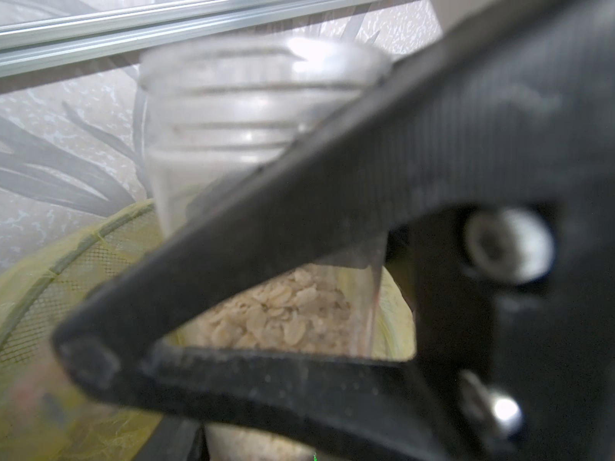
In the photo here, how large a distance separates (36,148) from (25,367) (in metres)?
0.250

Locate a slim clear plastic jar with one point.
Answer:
(258,111)

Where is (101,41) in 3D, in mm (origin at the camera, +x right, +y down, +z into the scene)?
(-208, -178, 249)

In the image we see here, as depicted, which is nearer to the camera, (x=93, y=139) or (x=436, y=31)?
(x=93, y=139)

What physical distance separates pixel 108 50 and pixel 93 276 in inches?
8.42

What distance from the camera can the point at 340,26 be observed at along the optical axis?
1.497 feet

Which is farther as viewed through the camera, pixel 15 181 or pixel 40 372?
pixel 15 181

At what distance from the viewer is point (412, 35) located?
584mm

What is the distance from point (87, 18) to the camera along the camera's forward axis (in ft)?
0.787

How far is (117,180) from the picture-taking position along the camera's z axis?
0.359 m

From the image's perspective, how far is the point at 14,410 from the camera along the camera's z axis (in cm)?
14.6

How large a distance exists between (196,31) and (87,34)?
10.7 centimetres

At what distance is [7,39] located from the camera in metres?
0.212

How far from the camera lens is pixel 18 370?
0.516ft

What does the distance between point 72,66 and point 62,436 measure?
326mm

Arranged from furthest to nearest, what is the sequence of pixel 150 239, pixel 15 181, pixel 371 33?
pixel 371 33 > pixel 15 181 > pixel 150 239

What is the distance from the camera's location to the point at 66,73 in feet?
0.873

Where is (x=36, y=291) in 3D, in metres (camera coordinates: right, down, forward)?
(-0.198, 0.041, 0.178)
